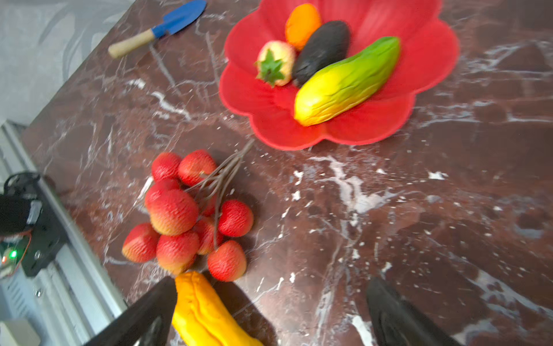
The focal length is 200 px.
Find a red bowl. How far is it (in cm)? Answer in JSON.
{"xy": [407, 19], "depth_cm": 22.2}
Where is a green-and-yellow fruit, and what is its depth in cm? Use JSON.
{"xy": [348, 81], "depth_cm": 20.5}
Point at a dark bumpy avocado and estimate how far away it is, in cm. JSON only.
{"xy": [325, 49], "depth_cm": 22.5}
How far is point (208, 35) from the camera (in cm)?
36.5
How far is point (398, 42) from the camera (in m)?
0.204
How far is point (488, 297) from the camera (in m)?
0.162
